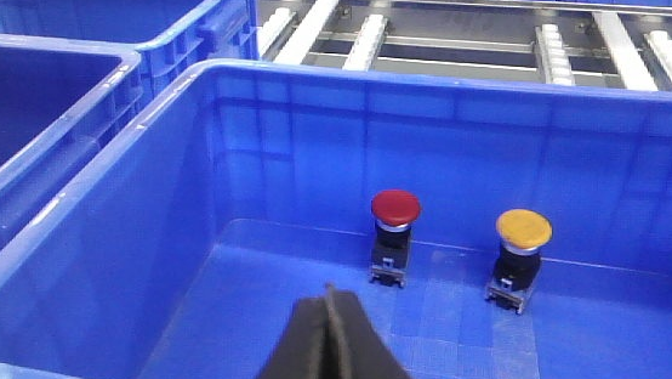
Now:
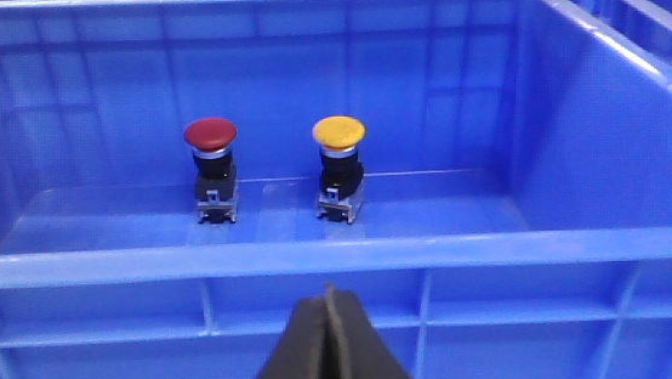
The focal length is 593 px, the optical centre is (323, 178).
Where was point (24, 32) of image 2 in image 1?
[244, 89]
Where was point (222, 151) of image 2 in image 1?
[404, 226]
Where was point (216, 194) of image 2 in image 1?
[391, 262]
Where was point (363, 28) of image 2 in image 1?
[566, 125]
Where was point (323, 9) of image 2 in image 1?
[528, 102]
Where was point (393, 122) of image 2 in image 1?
[579, 214]
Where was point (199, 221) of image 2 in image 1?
[370, 280]
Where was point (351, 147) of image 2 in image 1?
[533, 247]
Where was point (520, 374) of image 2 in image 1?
out of view
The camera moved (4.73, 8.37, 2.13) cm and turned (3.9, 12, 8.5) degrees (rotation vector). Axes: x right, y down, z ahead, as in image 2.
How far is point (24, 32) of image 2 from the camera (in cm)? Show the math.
Same point in image 1: (244, 89)
Lens distortion: small
Without the rotation = (244, 89) rotated by (-3.9, -12, -8.5) degrees = (103, 149)
Parallax in y = 149 - 32 = 117 px
Pixels from centre = 149 - 178 = -29 px
Depth = (focal length × move down - pixels from centre × move ahead) / parallax = (593 × 8.37 - (-29) × 2.13) / 117 = (4963.41 - (-61.77)) / 117 = 5025.18 / 117 = 43.0 cm
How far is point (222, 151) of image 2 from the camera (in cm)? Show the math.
Same point in image 1: (404, 226)
Lens distortion: small
Without the rotation = (404, 226) rotated by (-3.9, -12, -8.5) degrees = (289, 263)
Parallax in y = 263 - 151 = 112 px
Pixels from centre = 263 - 178 = 85 px
Depth = (focal length × move down - pixels from centre × move ahead) / parallax = (593 × 8.37 - 85 × 2.13) / 112 = (4963.41 - 181.05) / 112 = 4782.36 / 112 = 42.7 cm
